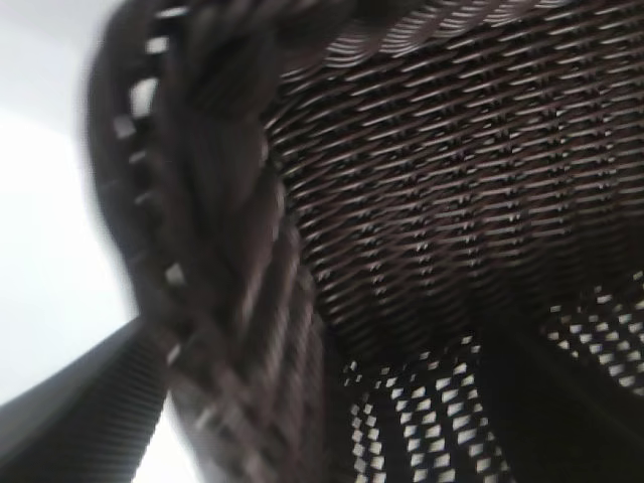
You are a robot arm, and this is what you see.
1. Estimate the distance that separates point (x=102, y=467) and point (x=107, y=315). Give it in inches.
5.3
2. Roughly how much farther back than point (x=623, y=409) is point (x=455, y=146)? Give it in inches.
5.5
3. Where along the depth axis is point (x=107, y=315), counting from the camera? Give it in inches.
8.4
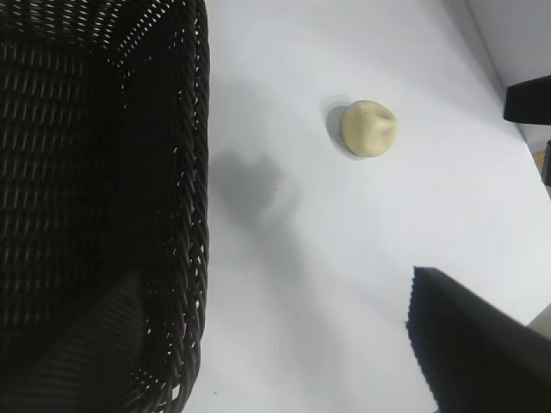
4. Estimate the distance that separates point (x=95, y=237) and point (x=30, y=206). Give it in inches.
1.9
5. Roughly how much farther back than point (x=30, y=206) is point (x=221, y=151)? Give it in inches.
6.3
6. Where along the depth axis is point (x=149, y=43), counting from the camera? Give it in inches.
14.4
